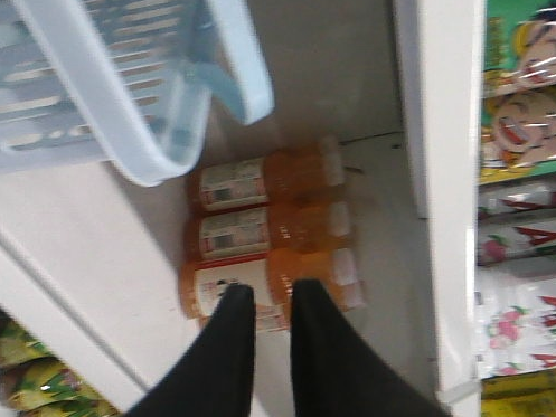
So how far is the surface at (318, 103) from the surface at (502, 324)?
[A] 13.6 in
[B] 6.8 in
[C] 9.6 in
[A]
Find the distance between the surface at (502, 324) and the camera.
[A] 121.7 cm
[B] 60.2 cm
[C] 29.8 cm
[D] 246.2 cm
[B]
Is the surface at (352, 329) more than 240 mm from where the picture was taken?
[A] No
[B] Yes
[A]
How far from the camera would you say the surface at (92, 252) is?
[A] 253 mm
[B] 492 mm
[B]
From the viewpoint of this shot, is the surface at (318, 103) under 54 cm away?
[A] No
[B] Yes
[A]
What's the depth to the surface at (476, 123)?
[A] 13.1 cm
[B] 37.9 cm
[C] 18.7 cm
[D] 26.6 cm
[D]
